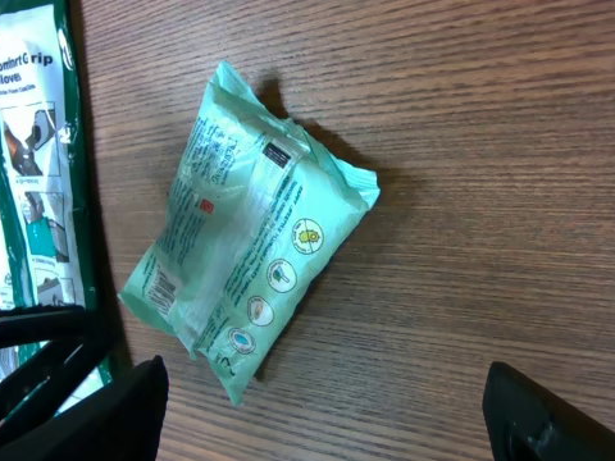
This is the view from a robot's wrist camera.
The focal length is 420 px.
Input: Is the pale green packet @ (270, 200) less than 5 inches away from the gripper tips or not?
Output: Yes
